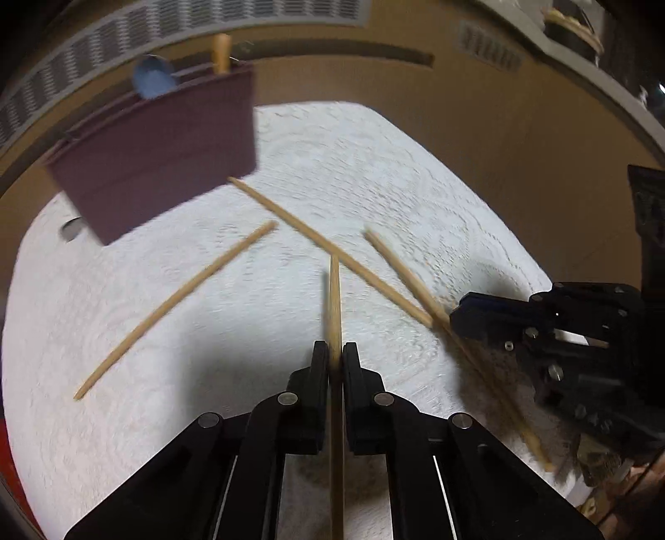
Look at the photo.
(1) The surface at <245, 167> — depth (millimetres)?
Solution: around 196 millimetres
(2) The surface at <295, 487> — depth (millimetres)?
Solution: around 96 millimetres
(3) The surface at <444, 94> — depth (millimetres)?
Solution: around 372 millimetres
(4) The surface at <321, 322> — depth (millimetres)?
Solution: around 148 millimetres
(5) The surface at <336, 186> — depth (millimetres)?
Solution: around 213 millimetres
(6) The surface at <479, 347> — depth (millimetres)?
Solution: around 144 millimetres
